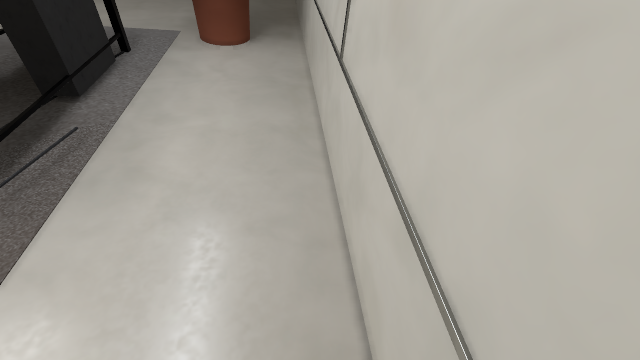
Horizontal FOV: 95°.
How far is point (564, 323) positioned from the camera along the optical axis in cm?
31.6

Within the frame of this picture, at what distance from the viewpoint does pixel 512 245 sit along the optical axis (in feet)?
1.263

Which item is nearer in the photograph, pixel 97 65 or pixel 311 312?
pixel 311 312

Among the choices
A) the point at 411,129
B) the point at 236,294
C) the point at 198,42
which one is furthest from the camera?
the point at 198,42

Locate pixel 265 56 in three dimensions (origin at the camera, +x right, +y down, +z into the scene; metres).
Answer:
(-0.504, -1.143, 2.738)

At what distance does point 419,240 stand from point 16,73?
2.895 m

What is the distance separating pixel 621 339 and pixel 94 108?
2.387 meters

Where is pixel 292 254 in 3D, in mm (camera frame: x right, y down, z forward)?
(-114, 308, 1221)

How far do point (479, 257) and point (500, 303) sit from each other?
67mm

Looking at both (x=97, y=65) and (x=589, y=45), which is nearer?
(x=589, y=45)

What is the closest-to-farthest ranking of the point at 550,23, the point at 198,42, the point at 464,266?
the point at 550,23, the point at 464,266, the point at 198,42

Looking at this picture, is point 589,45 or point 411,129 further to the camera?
point 411,129

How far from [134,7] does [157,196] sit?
3.263m

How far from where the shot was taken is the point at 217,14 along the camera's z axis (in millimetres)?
2642

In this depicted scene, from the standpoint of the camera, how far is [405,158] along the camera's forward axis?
0.701m

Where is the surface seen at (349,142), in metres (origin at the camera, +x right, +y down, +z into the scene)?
(0.123, -0.156, 1.233)

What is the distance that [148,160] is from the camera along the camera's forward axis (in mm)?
1558

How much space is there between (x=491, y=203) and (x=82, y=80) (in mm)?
2446

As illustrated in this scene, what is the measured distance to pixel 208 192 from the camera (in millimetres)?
1431

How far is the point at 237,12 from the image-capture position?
2699 millimetres

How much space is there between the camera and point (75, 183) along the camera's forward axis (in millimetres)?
1395

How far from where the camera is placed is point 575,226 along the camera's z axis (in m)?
0.303

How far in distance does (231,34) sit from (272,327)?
2672 millimetres
